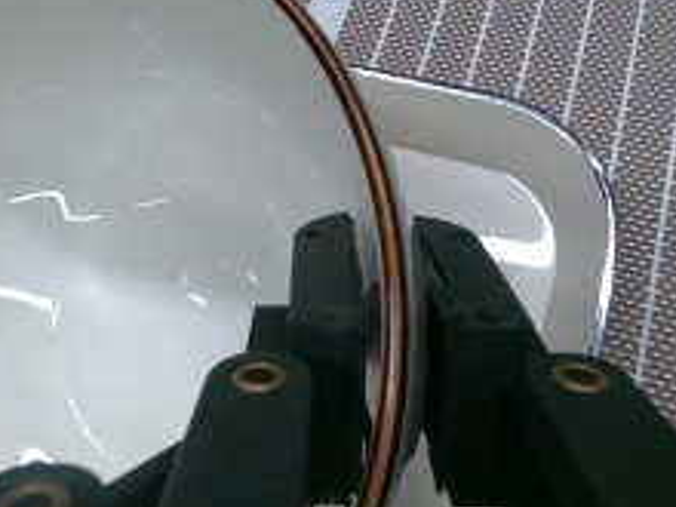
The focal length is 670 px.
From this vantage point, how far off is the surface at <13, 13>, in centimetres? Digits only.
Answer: 9.2
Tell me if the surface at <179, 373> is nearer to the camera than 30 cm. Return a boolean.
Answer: true
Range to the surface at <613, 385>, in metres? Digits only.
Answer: 0.064
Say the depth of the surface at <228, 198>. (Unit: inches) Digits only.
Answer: 4.5
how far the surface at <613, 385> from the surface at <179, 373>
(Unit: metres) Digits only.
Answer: 0.087
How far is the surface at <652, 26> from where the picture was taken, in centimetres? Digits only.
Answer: 17.3
